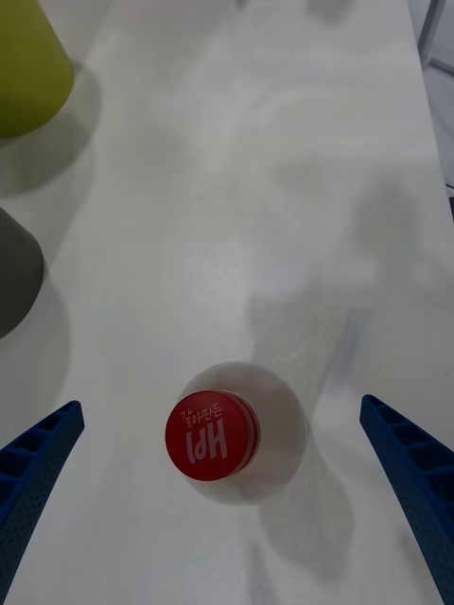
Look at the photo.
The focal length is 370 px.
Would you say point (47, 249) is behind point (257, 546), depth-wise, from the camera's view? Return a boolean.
True

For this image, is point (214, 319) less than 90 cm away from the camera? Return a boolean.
True

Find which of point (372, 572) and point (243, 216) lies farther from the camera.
Point (243, 216).

